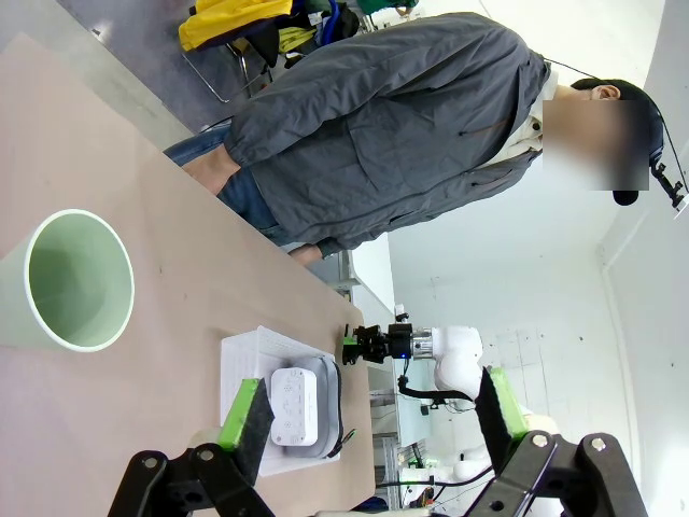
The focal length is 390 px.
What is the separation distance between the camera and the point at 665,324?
2173 mm

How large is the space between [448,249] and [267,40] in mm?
2315

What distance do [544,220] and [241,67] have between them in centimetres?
263.5

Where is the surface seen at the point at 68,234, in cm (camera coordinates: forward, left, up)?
(21.8, 18.8, 2.0)

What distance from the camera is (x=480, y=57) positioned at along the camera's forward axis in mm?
565

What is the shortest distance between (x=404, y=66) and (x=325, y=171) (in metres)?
0.252

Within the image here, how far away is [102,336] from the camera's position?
217 mm

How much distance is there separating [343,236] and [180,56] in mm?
1623

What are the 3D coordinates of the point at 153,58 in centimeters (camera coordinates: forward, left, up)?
(157.6, 94.8, 101.5)

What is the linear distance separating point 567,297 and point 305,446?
3243mm

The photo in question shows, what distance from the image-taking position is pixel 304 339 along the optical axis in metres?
0.825

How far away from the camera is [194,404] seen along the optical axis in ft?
1.568

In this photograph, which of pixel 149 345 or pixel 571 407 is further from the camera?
pixel 571 407

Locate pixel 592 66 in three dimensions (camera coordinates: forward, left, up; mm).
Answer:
(2071, -1716, 1375)

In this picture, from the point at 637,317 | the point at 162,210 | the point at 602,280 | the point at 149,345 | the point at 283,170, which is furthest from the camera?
the point at 602,280

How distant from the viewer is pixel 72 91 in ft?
1.160

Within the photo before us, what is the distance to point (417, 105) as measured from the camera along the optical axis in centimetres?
62.7

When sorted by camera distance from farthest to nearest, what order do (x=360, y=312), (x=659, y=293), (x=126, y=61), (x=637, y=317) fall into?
(x=637, y=317)
(x=659, y=293)
(x=126, y=61)
(x=360, y=312)

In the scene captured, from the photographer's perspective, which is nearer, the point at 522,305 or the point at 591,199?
the point at 591,199

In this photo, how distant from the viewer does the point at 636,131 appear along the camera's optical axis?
53.8 cm

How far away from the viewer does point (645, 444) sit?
90.96 inches

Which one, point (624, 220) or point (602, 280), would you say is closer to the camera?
point (624, 220)

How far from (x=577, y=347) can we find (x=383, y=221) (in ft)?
9.639
